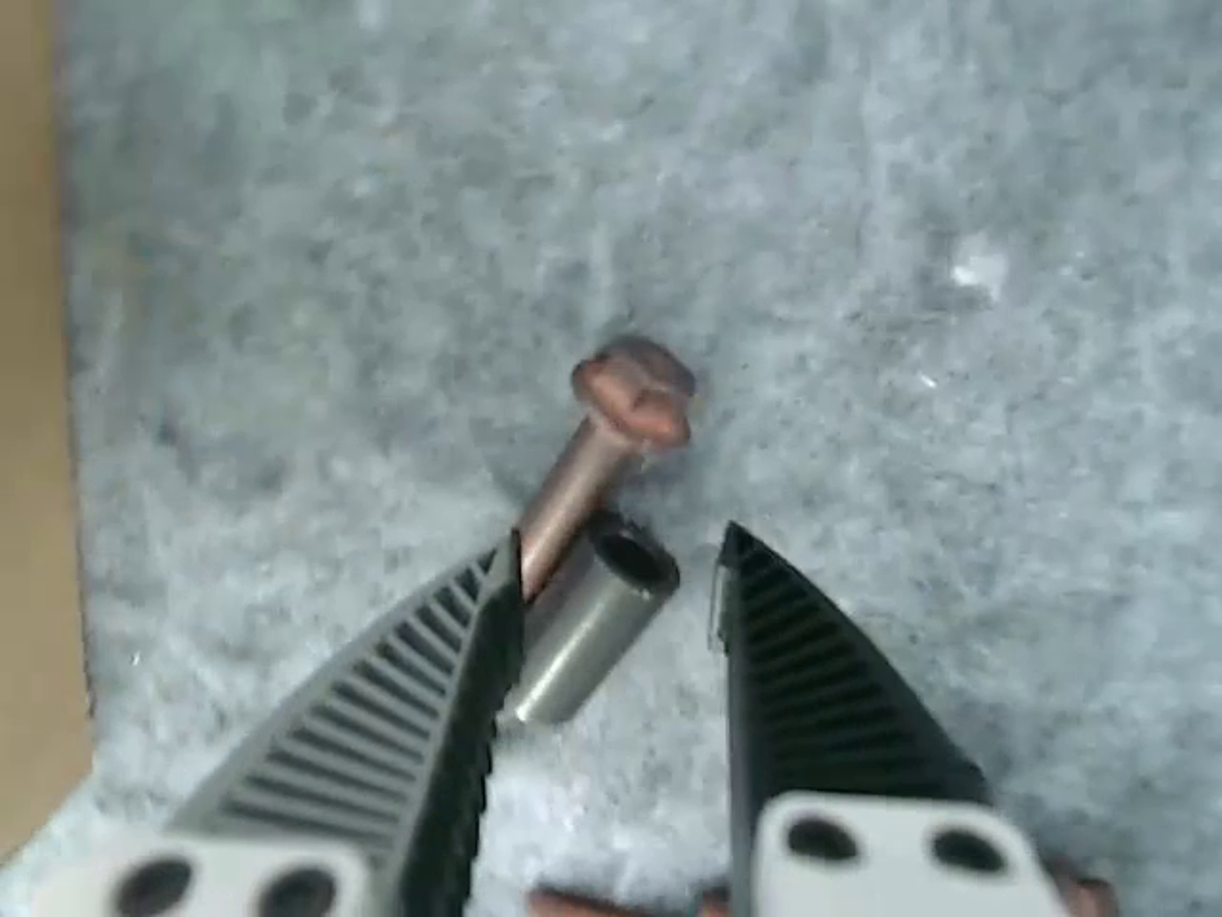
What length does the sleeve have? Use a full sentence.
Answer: The length of the sleeve is about 38 millimeters.
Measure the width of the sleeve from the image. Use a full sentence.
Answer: The real-world width of the sleeve is close to 16 millimeters.
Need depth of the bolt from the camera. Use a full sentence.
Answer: Relative to the camera, the bolt sits at a depth of 129 millimeters.
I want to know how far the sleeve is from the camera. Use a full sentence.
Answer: Relative to the camera, the sleeve sits at a depth of 135 millimeters.
